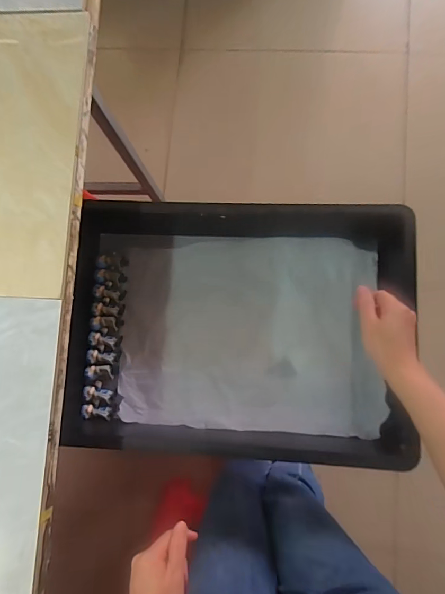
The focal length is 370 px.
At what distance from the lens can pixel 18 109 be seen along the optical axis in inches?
19.95

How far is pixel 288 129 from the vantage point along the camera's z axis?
1.289m

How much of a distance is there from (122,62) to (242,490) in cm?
145.6

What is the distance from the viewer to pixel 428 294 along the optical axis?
163.1cm

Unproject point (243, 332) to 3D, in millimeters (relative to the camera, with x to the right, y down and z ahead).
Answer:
(40, 67, 701)

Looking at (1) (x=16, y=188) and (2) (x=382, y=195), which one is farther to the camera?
(2) (x=382, y=195)

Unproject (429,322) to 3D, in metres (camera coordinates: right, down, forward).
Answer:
(0.918, 0.114, 1.653)

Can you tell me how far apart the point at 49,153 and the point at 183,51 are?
3.775 ft

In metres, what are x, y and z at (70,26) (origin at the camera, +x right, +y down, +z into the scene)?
(-0.209, -0.372, 0.515)

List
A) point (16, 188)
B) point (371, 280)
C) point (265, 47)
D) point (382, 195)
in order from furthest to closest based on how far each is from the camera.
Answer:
point (265, 47), point (382, 195), point (371, 280), point (16, 188)

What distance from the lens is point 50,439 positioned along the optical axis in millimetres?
456

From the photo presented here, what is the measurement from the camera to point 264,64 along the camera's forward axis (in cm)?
134.8

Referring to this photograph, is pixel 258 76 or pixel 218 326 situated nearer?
pixel 218 326

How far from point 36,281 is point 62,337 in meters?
0.077

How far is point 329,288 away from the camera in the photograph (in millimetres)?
715

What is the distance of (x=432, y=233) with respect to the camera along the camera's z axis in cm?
162.7

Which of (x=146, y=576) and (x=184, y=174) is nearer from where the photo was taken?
(x=146, y=576)

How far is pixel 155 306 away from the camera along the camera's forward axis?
0.736m

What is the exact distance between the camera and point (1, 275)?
0.480m

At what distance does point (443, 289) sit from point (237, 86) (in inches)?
45.76

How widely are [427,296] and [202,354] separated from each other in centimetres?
132.1

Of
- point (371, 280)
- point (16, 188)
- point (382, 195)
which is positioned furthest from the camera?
point (382, 195)

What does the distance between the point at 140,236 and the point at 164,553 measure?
21.23 inches
